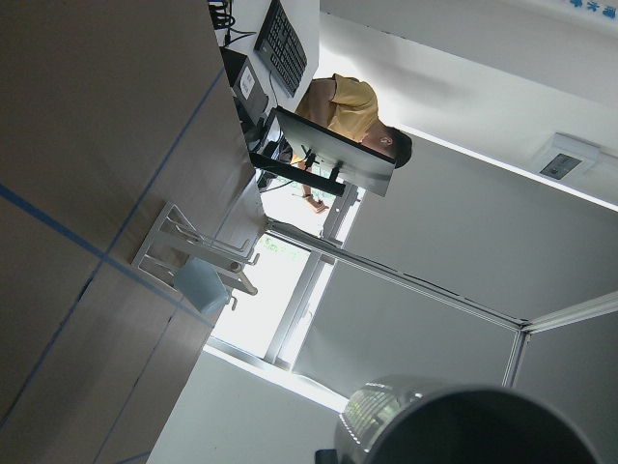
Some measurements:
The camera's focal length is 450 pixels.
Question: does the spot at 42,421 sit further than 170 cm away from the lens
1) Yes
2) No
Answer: 2)

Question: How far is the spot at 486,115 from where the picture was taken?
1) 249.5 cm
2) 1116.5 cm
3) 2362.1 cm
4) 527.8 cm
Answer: 1)

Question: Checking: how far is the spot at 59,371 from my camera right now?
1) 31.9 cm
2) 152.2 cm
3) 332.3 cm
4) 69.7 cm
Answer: 4)

